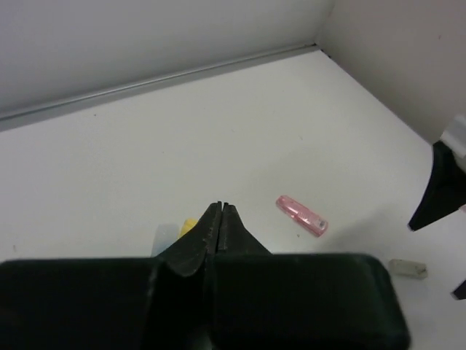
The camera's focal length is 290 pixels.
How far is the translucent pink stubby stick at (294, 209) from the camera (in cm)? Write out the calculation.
Actual span ~ 8.6 cm
Edges: (278, 198), (325, 231)
Apparent span = sqrt((325 - 278)**2 + (231 - 198)**2) = 57 px
Distance from the camera = focal length * actual span / apparent span = 290 * 8.6 / 57 = 43.8 cm
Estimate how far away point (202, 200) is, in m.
0.429
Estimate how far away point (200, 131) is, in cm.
50.6
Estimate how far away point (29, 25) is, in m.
0.399
